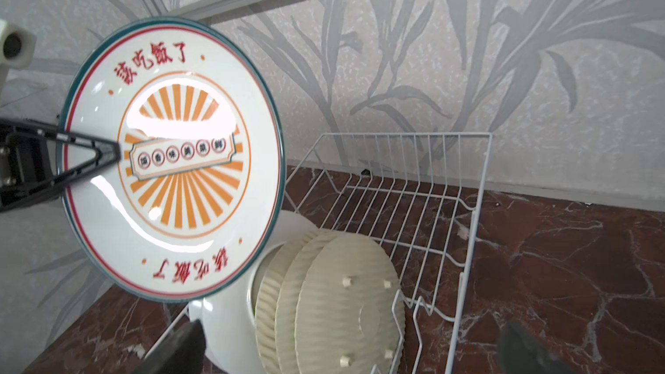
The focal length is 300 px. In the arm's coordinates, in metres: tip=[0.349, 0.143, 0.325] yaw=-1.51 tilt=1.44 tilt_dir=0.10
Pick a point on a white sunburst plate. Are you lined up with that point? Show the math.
White sunburst plate: at (171, 218)
Where the gripper would land, going straight down: below the image
Offset right in the image ≈ -0.162 m
Offset up in the image ≈ 0.127 m
Image right, in the arm's axes = (cos(yaw), sin(yaw)) = (cos(-1.51), sin(-1.51)) = (0.061, -0.998)
Image up, in the arm's axes = (-sin(yaw), cos(yaw)) = (0.998, 0.061)
Move = offset right × image right + offset up × image up = -0.162 × (0.061, -0.998) + 0.127 × (0.998, 0.061) = (0.117, 0.169) m
Goal = tip + move = (0.349, 0.143) + (0.117, 0.169) = (0.466, 0.312) m
Length of the move = √(0.117² + 0.169²) = 0.206 m
Lined up (within 0.02 m)? 0.206 ≥ 0.02, so no
